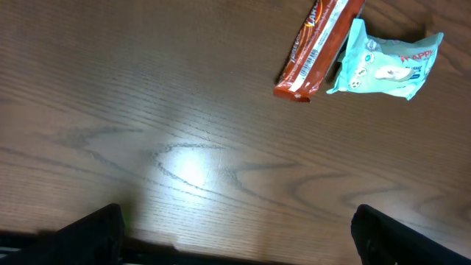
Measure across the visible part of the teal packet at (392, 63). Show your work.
Physical size ≈ 10.3 cm
Endpoints: (340, 55), (429, 70)
Size in pixels = √((429 − 340)² + (70 − 55)²) = 90 px
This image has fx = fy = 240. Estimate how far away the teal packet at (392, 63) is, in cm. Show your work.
Depth = focal length × physical size ÷ size in pixels = 240 × 10.3 ÷ 90 = 27.5 cm
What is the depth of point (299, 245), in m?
0.414
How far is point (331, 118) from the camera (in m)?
0.324
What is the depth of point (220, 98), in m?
0.297
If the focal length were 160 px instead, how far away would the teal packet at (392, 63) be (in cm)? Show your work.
Depth = focal length × physical size ÷ size in pixels = 160 × 10.3 ÷ 90 = 18.3 cm
